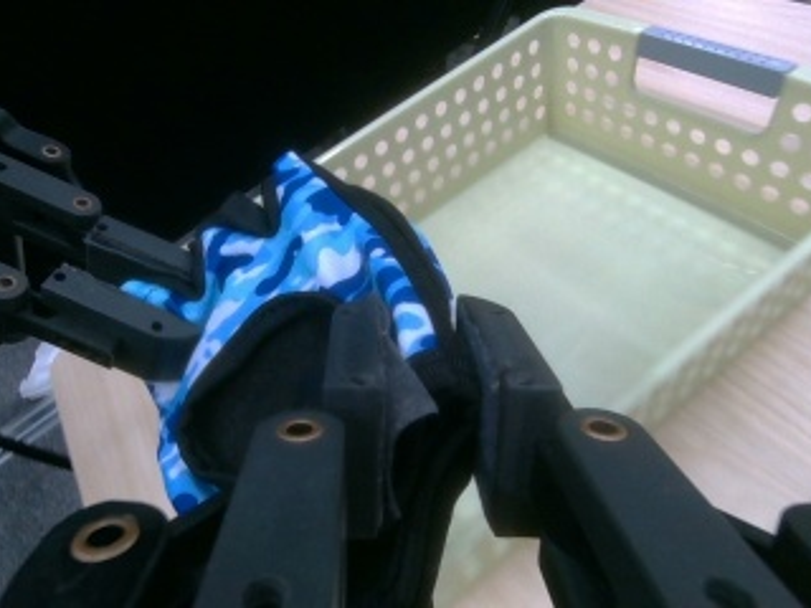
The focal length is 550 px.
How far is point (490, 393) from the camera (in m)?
0.081
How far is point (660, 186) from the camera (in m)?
0.327
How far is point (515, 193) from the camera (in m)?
0.358
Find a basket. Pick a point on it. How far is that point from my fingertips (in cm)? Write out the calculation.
Where the fingertips would meet: pixel (409, 346), depth: about 11.2 cm
Basket: pixel (644, 214), depth: about 31.8 cm
Forward = object depth - fingertip depth = 31.8 - 11.2 = 20.6 cm
Right of the fingertips: about 15.4 cm
Down from the fingertips: about -6.2 cm
Distance = sqrt(forward^2 + right^2 + down^2) = sqrt(20.6^2 + 15.4^2 + (-6.2)^2) = 26.5 cm
